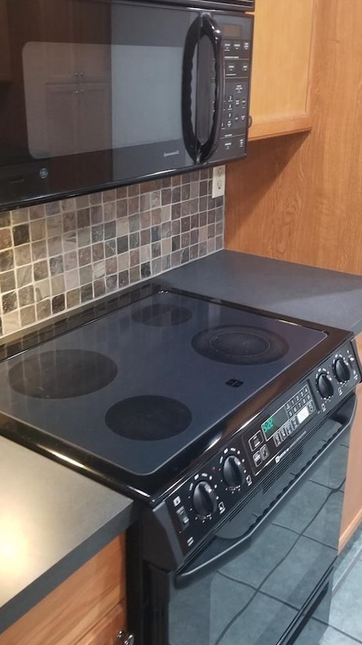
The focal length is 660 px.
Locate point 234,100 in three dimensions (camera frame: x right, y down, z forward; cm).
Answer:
(12, -48, 143)

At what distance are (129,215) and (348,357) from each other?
2.21ft

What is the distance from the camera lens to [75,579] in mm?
934

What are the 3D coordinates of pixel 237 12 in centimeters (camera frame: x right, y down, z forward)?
(12, -65, 136)

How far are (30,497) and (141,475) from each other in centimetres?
17

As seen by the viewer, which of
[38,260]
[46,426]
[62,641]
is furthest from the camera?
[38,260]

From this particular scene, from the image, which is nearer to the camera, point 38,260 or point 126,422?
point 126,422

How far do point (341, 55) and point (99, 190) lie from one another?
982 millimetres

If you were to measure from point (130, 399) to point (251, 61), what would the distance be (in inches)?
32.1

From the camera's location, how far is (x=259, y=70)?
1594mm

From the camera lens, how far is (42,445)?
1073 mm

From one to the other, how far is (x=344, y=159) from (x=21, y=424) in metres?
1.23

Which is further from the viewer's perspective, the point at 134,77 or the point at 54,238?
the point at 54,238

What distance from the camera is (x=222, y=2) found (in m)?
1.31

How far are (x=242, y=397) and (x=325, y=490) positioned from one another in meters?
0.44

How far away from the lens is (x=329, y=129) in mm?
1873

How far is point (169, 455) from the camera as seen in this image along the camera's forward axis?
106 cm

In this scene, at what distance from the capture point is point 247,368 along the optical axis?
136 cm

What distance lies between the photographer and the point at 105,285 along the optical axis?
171cm

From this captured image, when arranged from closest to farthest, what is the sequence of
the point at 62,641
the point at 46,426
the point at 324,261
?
1. the point at 62,641
2. the point at 46,426
3. the point at 324,261

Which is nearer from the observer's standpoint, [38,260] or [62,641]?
[62,641]

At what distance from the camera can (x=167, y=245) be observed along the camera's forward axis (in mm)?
1898

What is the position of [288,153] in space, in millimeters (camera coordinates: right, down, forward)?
(323, -510, 1970)
